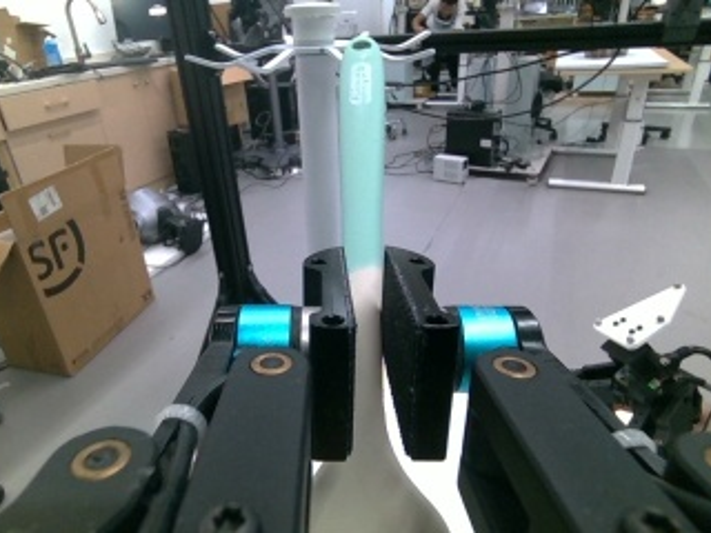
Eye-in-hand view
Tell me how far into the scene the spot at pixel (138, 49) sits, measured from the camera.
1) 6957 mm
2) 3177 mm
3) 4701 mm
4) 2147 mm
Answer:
2)
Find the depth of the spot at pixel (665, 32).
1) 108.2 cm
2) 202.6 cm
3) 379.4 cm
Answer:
1)
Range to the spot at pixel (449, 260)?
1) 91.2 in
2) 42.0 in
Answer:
1)
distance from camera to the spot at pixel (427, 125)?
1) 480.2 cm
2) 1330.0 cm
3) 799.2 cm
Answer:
1)
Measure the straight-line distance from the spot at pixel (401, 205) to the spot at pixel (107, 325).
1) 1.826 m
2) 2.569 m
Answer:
1)
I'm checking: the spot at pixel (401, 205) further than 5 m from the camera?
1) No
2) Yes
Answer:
1)
